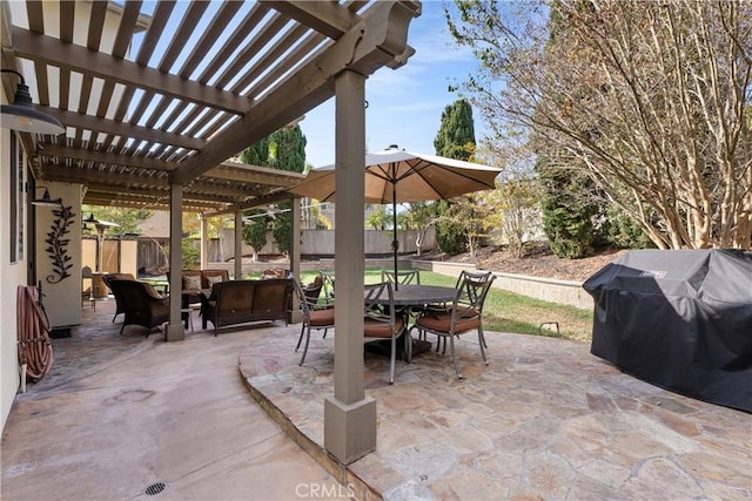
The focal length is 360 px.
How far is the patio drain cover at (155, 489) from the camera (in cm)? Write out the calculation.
Endpoints: (144, 492), (166, 485)
Physical span ≈ 13.2 cm
Apparent span = √((166 - 144)² + (492 - 485)²) = 23 px
Depth = focal length · physical span / apparent span = 360 · 13.2 / 23 = 206.6 cm
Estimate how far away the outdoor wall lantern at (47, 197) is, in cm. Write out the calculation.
Endpoints: (30, 202), (62, 202)
Physical span ≈ 41.2 cm
Apparent span = 62 - 30 = 32 px
Depth = focal length · physical span / apparent span = 360 · 41.2 / 32 = 463.5 cm
